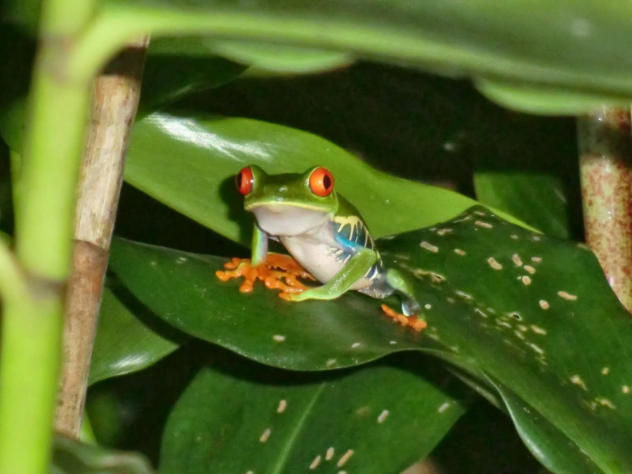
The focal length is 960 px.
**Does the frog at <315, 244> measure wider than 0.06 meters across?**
nope

